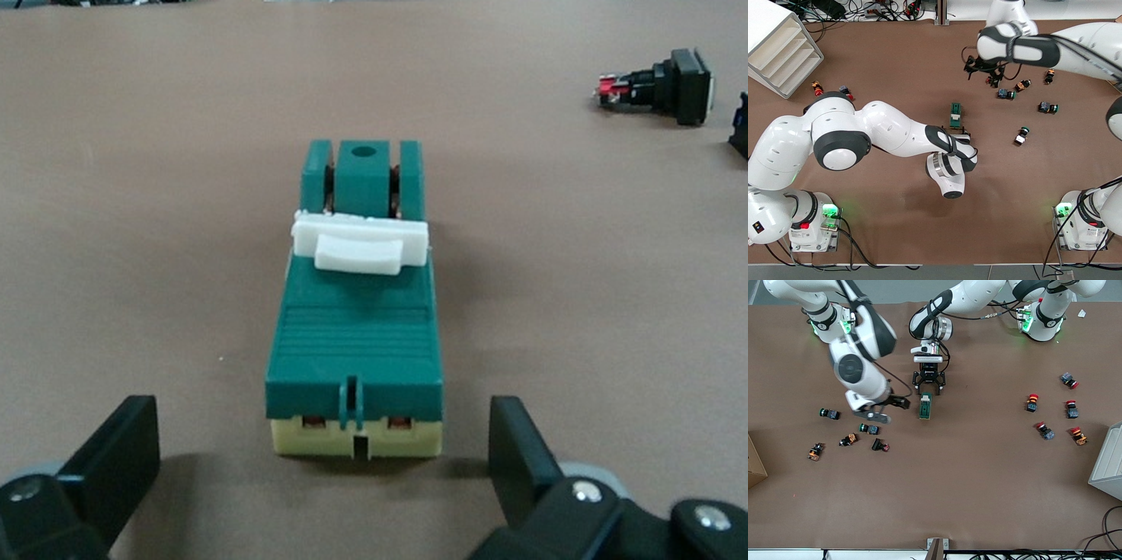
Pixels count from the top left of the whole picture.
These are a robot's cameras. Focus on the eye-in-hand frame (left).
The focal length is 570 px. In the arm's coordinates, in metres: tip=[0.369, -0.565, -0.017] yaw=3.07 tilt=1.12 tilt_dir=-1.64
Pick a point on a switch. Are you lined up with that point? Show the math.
Switch: at (355, 328)
Where the gripper would land if lowered straight down: (324, 430)
Gap right in the image ≈ 0.010 m
Gap up in the image ≈ 0.002 m
Image right, in the arm's axes = (cos(yaw), sin(yaw)) = (cos(3.07), sin(3.07)) = (-0.997, 0.072)
Image up, in the arm's axes = (-sin(yaw), cos(yaw)) = (-0.072, -0.997)
Move = gap right × image right + gap up × image up = 0.010 × (-0.997, 0.072) + 0.002 × (-0.072, -0.997) = (-0.010, -0.001) m
Target = tip + move = (0.369, -0.565) + (-0.010, -0.001) = (0.359, -0.566) m
Distance to move = √((-0.010)² + (-0.001)²) = 0.010 m
Lined up (within 0.02 m)? 0.010 < 0.02, so yes
